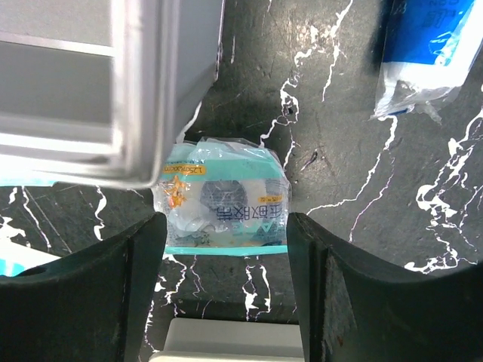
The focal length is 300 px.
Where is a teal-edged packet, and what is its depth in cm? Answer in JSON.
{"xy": [222, 191], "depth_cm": 15.4}
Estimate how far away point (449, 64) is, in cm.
11.2
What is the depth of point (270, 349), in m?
0.194
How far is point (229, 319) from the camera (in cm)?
21.5
